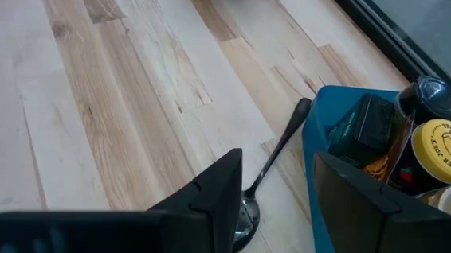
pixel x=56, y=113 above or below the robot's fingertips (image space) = above
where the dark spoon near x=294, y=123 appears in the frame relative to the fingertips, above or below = above
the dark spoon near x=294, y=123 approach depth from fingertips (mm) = 186
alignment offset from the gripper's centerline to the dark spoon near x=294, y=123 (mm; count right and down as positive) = [+35, +58]
